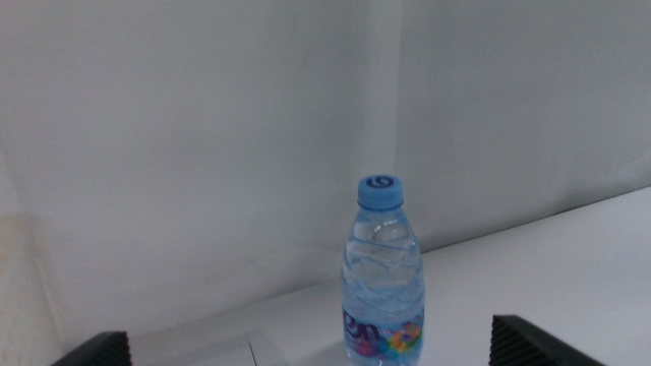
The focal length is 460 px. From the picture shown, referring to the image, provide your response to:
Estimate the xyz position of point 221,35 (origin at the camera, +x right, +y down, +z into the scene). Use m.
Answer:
(-0.081, -0.113, 0.344)

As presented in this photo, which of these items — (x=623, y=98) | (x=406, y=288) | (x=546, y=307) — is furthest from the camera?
(x=623, y=98)

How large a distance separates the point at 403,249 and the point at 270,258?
0.159m

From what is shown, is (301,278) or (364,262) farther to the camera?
(301,278)

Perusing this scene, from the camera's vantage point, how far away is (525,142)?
20.42 inches

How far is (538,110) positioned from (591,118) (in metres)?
0.090

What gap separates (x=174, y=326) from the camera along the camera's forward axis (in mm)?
437

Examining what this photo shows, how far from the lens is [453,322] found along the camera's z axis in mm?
419

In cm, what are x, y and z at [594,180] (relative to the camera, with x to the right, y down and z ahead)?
(34.4, -0.8, 60.3)

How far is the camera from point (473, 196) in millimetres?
522

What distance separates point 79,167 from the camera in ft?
1.126

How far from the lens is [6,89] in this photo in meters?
0.302

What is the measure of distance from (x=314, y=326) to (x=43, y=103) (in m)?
0.279

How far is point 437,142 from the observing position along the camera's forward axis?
18.35 inches

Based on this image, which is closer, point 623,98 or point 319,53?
point 319,53

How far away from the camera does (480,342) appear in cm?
39.7

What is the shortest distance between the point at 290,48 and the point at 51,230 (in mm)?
232

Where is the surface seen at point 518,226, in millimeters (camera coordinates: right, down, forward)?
(223, 47, 548)

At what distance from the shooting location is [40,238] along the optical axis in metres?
0.353

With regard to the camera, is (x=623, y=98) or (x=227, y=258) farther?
(x=623, y=98)

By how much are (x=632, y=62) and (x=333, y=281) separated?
424mm

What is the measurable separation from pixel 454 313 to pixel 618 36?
356mm

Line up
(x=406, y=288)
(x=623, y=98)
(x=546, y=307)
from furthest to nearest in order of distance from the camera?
1. (x=623, y=98)
2. (x=546, y=307)
3. (x=406, y=288)
